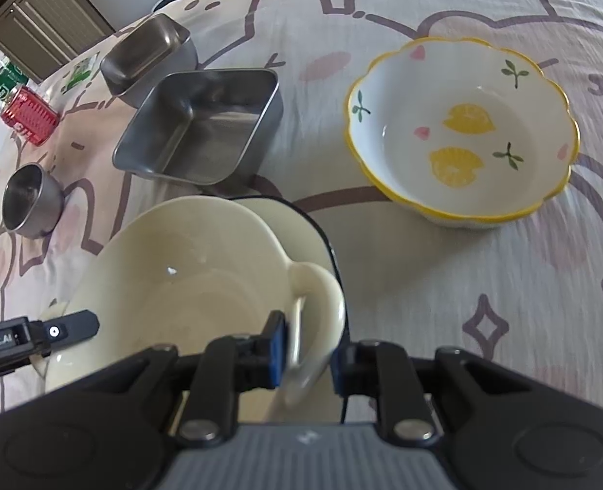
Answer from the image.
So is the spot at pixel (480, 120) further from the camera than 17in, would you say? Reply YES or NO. NO.
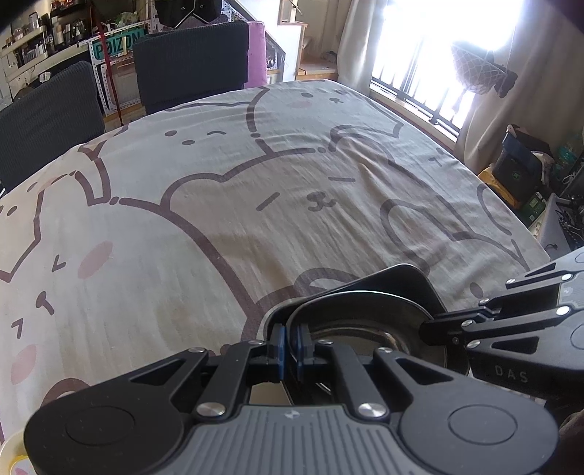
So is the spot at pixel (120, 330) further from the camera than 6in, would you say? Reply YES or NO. YES.
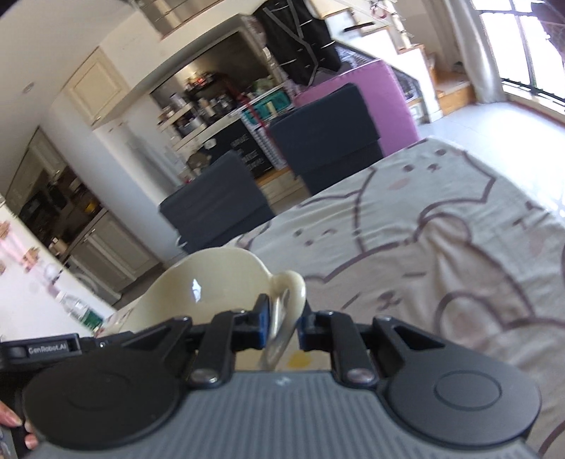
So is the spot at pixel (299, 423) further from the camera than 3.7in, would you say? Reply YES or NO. NO.
